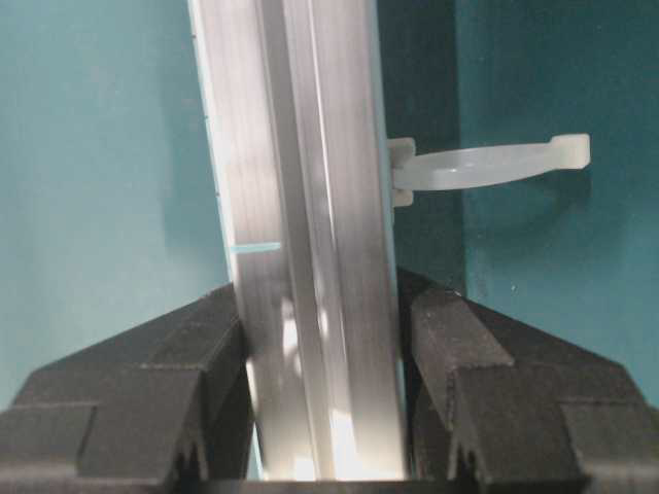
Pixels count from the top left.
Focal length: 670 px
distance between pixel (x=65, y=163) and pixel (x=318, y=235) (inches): 3
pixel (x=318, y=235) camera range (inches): 5
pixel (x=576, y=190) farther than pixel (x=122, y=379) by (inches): 3
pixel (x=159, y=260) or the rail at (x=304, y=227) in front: rail at (x=304, y=227)
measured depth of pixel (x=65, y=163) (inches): 6
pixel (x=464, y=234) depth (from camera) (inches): 7
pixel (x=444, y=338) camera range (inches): 4
